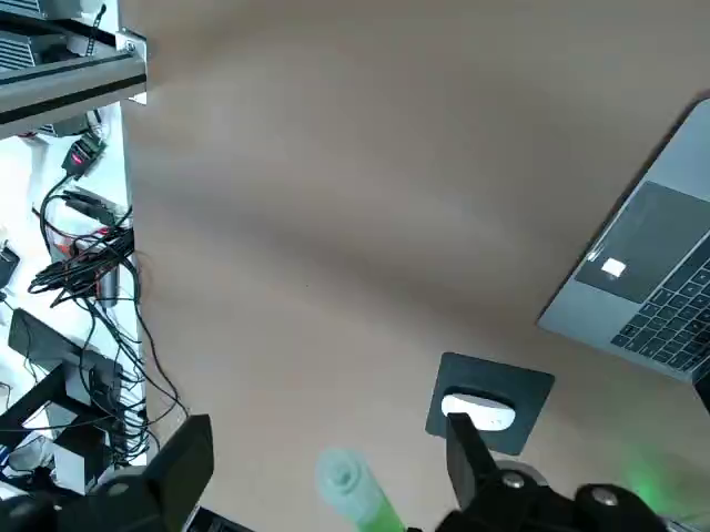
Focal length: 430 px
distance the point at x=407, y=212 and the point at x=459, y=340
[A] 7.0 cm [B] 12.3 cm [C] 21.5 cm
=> C
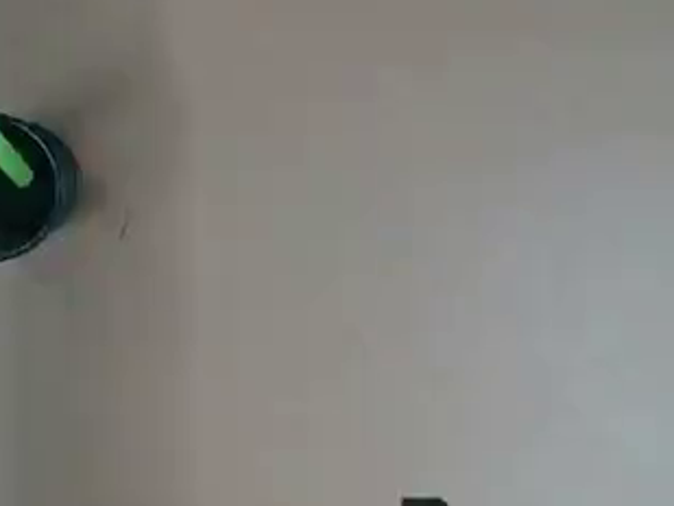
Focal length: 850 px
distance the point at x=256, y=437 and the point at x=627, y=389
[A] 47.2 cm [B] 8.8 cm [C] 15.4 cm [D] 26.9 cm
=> D
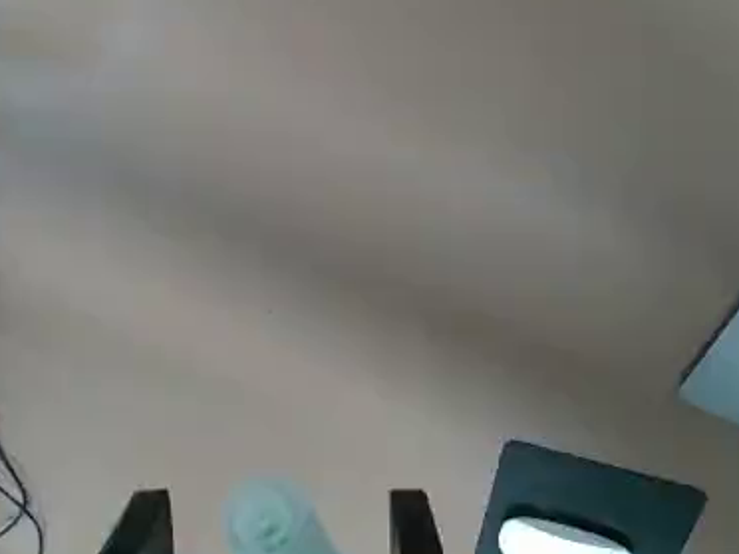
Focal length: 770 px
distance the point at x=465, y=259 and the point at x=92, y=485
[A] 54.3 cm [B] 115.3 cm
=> A
